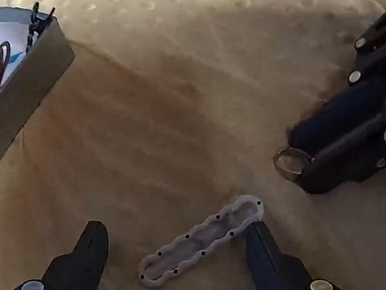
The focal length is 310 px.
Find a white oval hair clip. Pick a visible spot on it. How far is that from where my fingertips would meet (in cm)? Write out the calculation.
Where the fingertips would meet: pixel (176, 231), depth ≈ 13.1 cm
White oval hair clip: pixel (200, 241), depth ≈ 12.0 cm
Ahead = object depth − fingertip depth = 12.0 − 13.1 = -1.1 cm
Right of the fingertips ≈ 1.0 cm
Down from the fingertips ≈ 0.2 cm
Straight-line distance = √(ahead² + right² + down²) = √((-1.1)² + 1.0² + 0.2²) = 1.5 cm
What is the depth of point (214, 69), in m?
0.17
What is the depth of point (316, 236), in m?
0.11
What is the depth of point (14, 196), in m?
0.14
